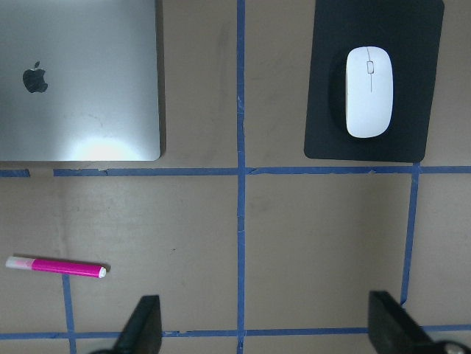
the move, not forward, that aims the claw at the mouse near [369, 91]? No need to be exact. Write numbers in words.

fifteen centimetres right; fourteen centimetres up

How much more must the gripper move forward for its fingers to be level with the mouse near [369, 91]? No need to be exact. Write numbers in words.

twenty-seven centimetres

